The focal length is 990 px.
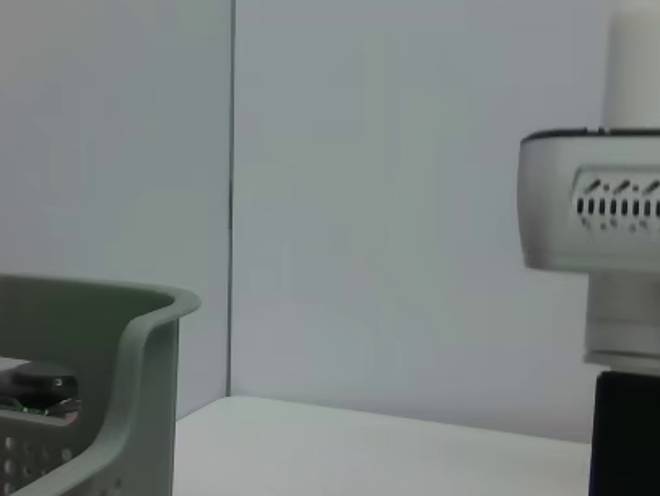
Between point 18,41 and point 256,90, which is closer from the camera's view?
point 18,41

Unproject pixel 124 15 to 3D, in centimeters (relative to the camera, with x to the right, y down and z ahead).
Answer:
(-15.3, -17.4, 72.8)

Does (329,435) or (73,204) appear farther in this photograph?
(329,435)

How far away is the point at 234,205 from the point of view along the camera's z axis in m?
0.91

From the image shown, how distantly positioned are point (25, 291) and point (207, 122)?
0.45 m

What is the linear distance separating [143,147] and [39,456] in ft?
1.26

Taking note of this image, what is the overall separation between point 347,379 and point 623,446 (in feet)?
1.68

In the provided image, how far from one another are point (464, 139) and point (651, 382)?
467 mm

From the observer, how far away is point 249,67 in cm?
88.8

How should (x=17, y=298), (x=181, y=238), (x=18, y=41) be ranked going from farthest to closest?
(x=181, y=238), (x=18, y=41), (x=17, y=298)

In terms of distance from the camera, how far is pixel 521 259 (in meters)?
0.84

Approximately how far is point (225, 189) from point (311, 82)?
12.5 cm

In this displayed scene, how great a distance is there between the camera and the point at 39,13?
64.0 centimetres

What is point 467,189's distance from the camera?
848mm

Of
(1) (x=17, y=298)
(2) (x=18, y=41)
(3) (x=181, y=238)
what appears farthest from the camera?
(3) (x=181, y=238)

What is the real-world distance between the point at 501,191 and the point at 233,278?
0.26 m

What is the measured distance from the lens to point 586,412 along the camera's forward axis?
2.784 ft

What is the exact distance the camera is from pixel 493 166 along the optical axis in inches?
33.05

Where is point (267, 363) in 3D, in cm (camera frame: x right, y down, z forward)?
(-5.9, 10.8, 92.8)

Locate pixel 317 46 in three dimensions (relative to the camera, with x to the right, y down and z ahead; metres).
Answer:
(-0.011, -0.177, 0.867)

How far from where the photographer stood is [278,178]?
0.90m

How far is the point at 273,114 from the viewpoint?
0.89m

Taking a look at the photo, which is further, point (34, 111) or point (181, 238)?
point (181, 238)
